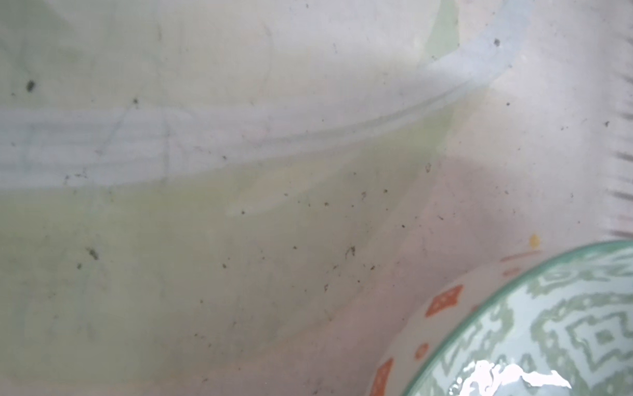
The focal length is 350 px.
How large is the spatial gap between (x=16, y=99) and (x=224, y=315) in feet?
0.235

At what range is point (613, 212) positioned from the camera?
15.3 cm

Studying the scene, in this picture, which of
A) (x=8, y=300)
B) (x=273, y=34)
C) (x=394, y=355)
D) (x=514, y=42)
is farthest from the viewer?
(x=514, y=42)

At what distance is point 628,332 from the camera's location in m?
0.095

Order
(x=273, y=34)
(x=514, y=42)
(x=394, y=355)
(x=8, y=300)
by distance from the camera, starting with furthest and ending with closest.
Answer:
1. (x=514, y=42)
2. (x=273, y=34)
3. (x=8, y=300)
4. (x=394, y=355)

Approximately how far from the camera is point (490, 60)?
13.7cm

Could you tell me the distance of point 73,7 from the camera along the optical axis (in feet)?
0.336

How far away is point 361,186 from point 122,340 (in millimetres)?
81

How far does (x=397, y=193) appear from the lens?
0.124m

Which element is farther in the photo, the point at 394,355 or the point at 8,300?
the point at 8,300

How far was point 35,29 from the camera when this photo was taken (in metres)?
0.100

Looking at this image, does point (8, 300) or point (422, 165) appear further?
point (422, 165)

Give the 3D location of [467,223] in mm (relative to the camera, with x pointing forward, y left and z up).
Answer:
(131, -60, -9)

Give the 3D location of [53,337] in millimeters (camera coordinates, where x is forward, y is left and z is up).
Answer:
(97, 66, -34)

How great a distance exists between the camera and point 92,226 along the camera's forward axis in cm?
10.1

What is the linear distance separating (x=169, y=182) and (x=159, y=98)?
0.022 metres

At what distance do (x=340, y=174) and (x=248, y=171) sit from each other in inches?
1.15

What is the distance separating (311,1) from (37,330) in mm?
116

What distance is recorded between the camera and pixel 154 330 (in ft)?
0.336

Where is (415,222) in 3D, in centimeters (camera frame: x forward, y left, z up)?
(12.5, -3.7, -0.9)

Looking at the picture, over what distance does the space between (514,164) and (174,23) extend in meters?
0.129

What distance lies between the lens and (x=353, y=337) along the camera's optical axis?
0.117 meters

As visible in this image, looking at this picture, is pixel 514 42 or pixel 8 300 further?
pixel 514 42
